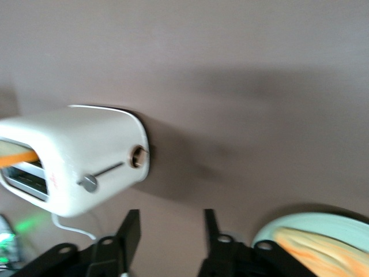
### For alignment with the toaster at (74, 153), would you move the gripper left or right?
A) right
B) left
B) left

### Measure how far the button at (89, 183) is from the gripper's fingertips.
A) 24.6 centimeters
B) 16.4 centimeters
B) 16.4 centimeters

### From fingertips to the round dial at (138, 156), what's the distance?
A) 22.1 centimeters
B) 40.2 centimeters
A) 22.1 centimeters

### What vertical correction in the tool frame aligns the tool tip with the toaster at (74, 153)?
Up: 1.9 centimeters

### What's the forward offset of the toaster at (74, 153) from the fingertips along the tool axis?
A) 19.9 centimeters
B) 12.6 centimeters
B) 12.6 centimeters

